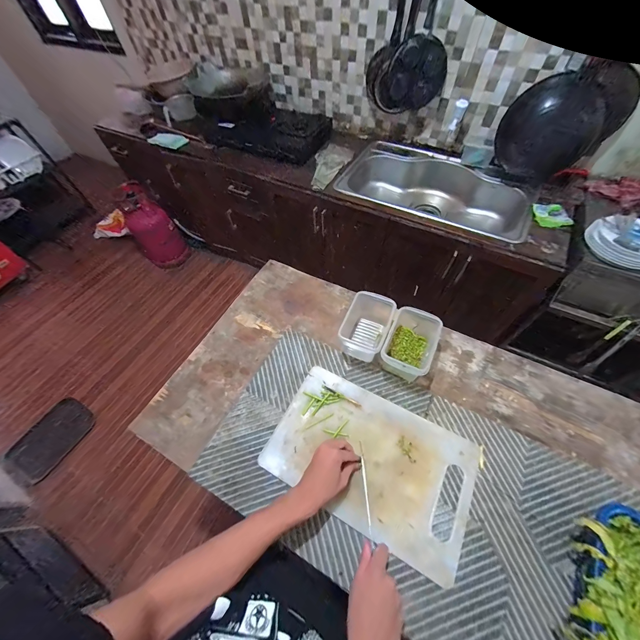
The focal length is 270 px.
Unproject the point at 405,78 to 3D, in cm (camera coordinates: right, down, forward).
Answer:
(39.3, -110.8, 125.0)

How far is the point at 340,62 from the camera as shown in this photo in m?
1.38

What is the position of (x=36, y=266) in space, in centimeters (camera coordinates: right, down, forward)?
(-199.7, -38.0, 192.1)

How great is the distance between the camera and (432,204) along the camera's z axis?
4.845 feet

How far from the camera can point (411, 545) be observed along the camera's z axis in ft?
1.60

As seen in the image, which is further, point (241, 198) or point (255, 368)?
point (241, 198)

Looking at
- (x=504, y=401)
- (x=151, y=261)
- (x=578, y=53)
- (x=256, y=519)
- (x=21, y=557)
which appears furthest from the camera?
(x=151, y=261)

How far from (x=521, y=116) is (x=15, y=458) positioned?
2889 mm

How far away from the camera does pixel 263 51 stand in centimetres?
150.3

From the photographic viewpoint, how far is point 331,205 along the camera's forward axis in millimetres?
1332

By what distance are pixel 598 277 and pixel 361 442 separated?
1068 millimetres

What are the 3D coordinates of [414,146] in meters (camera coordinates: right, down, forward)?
(0.501, -0.917, 1.442)

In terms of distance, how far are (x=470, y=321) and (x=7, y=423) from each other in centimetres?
244.1

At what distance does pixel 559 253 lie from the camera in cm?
98.2

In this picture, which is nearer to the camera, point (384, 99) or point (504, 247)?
point (504, 247)

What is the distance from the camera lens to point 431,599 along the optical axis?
0.45 m

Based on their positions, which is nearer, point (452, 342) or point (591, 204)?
point (452, 342)

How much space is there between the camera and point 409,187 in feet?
4.95

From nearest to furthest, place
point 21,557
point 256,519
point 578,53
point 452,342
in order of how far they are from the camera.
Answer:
1. point 256,519
2. point 452,342
3. point 578,53
4. point 21,557

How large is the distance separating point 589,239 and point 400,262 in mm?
652

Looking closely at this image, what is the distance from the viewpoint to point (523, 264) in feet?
3.35

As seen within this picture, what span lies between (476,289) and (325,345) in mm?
804

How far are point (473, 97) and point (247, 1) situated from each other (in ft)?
4.11
